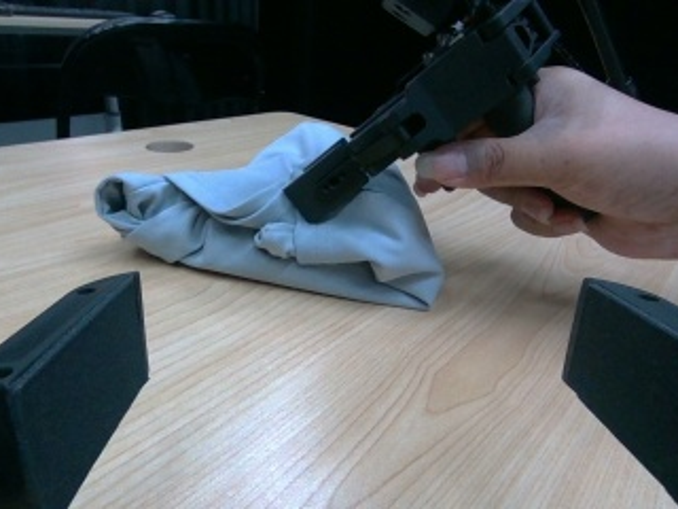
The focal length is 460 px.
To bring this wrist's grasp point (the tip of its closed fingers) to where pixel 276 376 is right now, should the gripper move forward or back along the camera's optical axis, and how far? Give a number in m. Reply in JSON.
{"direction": "forward", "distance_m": 0.072}

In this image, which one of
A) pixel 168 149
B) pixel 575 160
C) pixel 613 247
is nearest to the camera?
pixel 575 160

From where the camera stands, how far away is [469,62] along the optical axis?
0.187m

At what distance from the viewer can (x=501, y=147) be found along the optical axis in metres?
0.206

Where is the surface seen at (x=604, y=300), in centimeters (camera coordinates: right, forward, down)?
(4.8, 8.7, 0.8)

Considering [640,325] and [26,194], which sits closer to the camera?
[640,325]

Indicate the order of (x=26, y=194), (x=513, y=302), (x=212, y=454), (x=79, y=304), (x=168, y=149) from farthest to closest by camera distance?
1. (x=168, y=149)
2. (x=26, y=194)
3. (x=513, y=302)
4. (x=212, y=454)
5. (x=79, y=304)

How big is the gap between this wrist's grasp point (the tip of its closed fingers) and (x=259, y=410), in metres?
0.082

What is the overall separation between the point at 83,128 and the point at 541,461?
6.018ft

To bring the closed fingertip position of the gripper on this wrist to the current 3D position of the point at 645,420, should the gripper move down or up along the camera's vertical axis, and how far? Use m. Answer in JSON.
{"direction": "down", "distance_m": 0.021}

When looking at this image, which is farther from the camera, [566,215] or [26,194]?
[26,194]

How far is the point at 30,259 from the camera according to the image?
0.246 m

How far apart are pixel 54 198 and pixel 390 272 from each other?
0.261 metres

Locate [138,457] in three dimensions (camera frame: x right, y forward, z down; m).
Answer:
(-0.065, 0.145, 0.066)

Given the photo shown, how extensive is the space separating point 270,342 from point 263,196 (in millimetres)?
81

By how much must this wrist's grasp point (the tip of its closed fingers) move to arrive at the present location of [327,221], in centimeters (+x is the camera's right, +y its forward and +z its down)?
(-0.9, 12.7, -2.4)

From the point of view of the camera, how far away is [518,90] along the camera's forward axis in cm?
19.2

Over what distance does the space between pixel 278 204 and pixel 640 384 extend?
18.5 cm

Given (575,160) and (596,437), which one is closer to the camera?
(596,437)

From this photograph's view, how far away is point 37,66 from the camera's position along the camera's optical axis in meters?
1.531

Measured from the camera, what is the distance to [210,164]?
42.9 cm

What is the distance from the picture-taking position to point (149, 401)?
0.545 feet

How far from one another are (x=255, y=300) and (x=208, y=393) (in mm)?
68

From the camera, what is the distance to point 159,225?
0.242m

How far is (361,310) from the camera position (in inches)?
9.18

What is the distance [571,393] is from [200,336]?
0.158 m

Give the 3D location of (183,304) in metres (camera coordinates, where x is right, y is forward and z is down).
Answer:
(-0.078, 0.223, 0.025)
